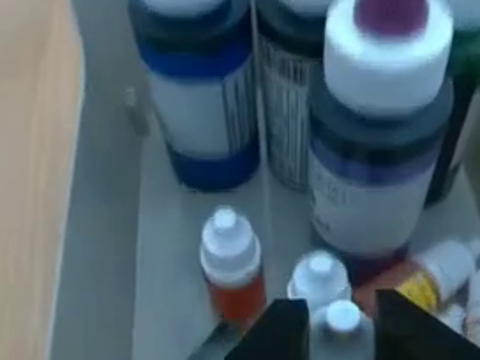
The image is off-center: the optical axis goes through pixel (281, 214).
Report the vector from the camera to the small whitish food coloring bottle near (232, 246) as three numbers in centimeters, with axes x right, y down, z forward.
(-1.4, 0.9, 15.7)
